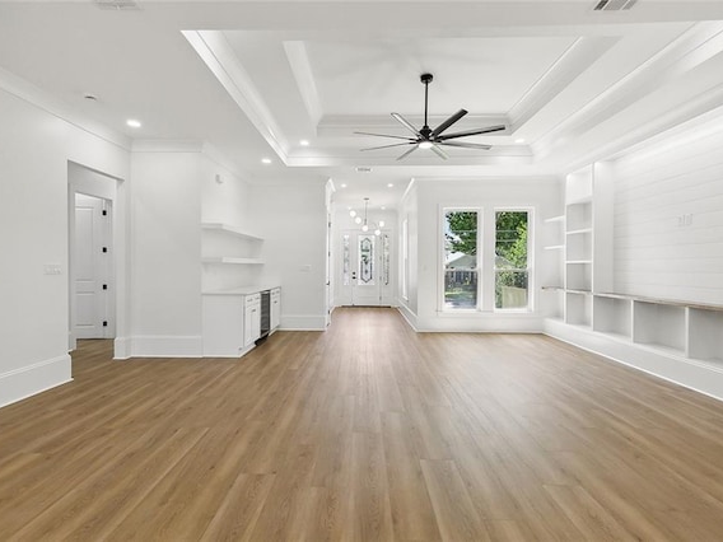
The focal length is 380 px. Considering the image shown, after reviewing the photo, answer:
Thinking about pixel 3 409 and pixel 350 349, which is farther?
pixel 350 349

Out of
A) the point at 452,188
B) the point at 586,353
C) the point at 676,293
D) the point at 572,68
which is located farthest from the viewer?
the point at 452,188

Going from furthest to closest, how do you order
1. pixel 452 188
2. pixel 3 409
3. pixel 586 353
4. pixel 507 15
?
1. pixel 452 188
2. pixel 586 353
3. pixel 3 409
4. pixel 507 15

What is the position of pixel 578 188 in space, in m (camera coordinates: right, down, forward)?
(3.70, -1.41, 6.60)

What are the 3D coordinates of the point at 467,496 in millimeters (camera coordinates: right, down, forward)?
(575, 1230, 2078)

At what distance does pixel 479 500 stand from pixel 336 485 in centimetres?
78

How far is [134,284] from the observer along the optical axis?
16.7 ft

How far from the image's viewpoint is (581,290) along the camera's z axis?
629 centimetres

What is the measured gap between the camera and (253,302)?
5.66 metres

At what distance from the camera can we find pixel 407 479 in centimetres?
224

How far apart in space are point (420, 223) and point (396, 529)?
6035 mm

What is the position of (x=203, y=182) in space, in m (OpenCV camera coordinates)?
(-2.25, -1.25, 5.26)

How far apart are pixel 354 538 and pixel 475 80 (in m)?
4.51

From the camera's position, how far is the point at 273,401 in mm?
3473

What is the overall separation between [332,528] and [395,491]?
446 mm

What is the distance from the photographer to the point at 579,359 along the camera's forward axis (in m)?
5.30

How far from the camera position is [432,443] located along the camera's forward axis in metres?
2.69

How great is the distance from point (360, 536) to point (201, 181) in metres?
4.82

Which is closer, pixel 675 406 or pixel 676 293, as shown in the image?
pixel 675 406

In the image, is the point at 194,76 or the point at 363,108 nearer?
the point at 194,76

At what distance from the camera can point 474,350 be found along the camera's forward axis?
18.7 feet

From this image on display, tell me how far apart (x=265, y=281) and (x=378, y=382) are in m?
4.03

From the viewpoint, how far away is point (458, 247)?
296 inches
